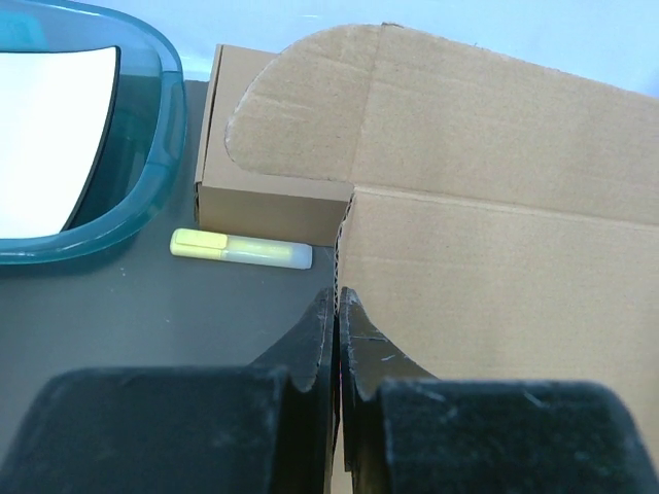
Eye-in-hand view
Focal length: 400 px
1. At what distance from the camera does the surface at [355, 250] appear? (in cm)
16.5 cm
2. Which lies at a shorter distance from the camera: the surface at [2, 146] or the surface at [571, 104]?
The surface at [571, 104]
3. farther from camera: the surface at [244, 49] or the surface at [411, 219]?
The surface at [244, 49]
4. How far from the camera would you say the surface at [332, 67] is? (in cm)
13.6 cm
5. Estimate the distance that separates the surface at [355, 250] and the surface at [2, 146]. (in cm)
30.6 cm
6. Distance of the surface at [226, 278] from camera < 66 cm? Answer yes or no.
Yes
